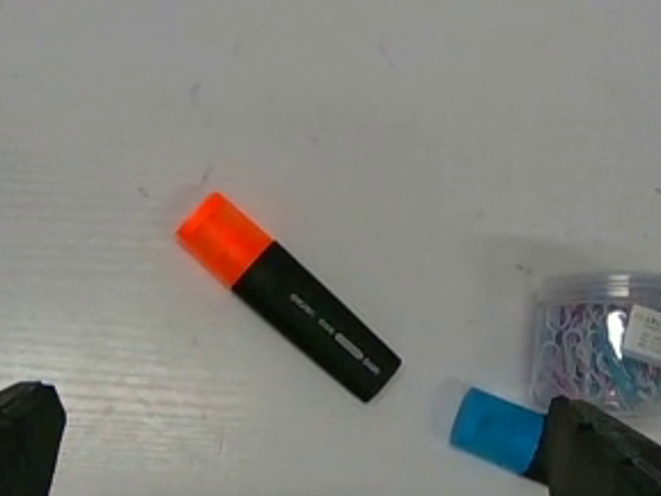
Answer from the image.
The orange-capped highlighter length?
It measures roughly 10.2 cm.

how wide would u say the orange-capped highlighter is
Approximately 2.5 cm.

